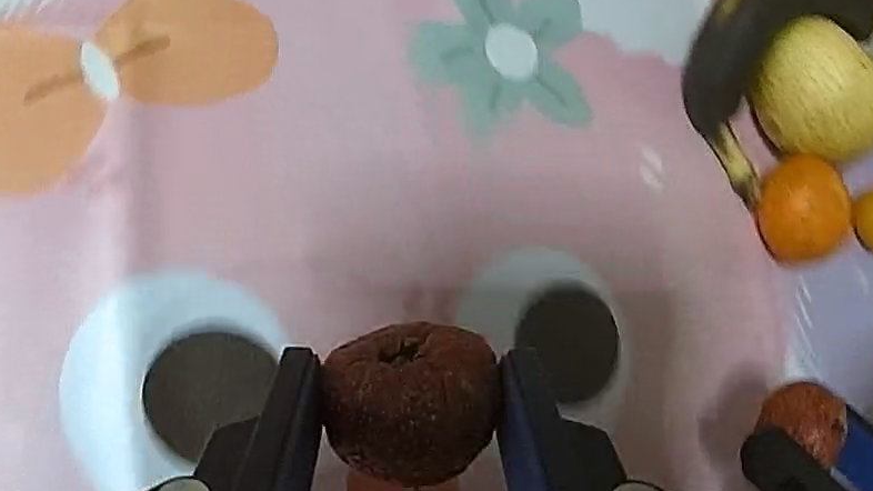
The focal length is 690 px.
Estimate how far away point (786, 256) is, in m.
0.245
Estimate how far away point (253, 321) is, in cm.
18.6
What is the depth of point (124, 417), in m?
0.167
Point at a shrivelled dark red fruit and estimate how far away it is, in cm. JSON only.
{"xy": [411, 394], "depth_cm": 11.2}
